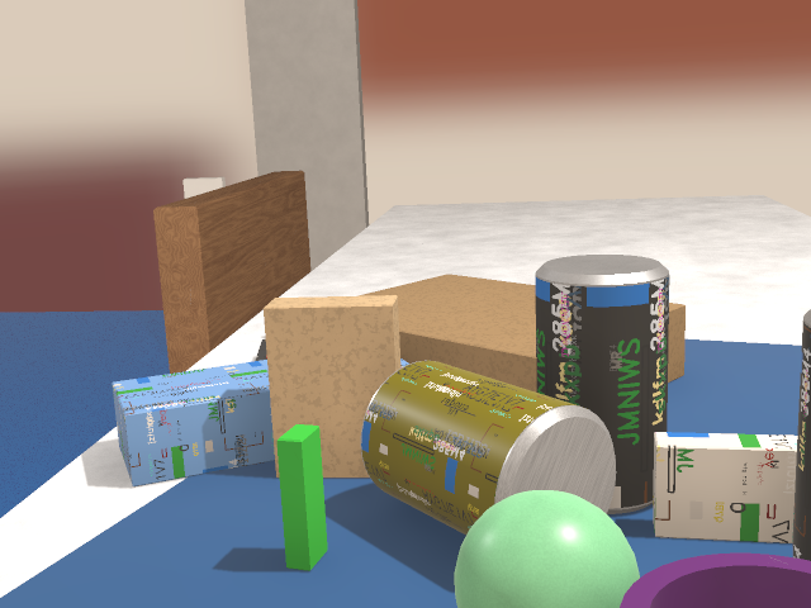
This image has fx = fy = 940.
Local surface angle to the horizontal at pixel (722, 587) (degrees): 90 deg
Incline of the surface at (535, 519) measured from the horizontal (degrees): 23 deg
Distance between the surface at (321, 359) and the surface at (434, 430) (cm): 11 centimetres
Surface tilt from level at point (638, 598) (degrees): 0 deg
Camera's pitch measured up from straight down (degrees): 78 deg
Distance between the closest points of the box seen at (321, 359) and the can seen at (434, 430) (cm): 2 centimetres
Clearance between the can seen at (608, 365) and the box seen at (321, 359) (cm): 8 centimetres
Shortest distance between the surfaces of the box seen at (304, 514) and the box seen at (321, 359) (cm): 8 centimetres
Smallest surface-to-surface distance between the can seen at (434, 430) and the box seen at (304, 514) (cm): 4 centimetres
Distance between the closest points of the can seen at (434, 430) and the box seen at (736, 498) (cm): 2 centimetres
